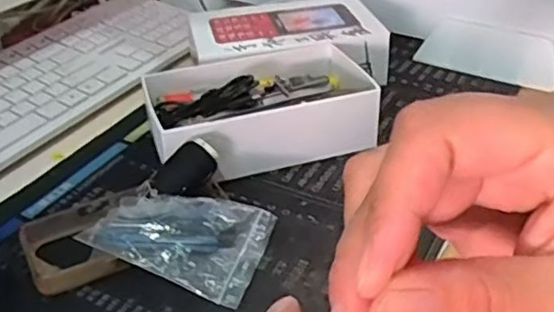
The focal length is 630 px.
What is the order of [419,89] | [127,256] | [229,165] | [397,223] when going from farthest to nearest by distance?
[419,89]
[229,165]
[127,256]
[397,223]

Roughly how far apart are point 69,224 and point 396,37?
0.400 m

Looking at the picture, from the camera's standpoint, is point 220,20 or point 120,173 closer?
point 120,173

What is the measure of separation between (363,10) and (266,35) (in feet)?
0.357

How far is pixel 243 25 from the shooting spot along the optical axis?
57.7 centimetres

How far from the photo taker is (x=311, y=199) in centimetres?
44.7

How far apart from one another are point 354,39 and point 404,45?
127 millimetres

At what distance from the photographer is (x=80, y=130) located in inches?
20.76

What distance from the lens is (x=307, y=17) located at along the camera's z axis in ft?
1.923

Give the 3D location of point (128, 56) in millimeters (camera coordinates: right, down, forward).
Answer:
(-146, -98, 615)

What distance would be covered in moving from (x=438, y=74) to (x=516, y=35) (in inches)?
3.12

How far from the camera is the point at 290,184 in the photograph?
463mm

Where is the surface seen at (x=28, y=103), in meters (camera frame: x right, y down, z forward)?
(-0.213, -0.045, 0.538)

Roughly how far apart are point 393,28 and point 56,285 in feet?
1.436

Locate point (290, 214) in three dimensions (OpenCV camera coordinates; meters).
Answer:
(0.010, 0.041, 0.434)

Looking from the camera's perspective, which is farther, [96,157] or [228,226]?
[96,157]

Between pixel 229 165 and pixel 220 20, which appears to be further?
pixel 220 20

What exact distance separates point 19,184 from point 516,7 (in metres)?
0.463

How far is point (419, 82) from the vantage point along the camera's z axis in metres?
0.585

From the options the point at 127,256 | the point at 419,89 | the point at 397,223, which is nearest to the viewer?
the point at 397,223

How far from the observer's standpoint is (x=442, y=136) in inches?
6.17

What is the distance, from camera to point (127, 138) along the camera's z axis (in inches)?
20.59

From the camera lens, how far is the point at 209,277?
1.228 ft
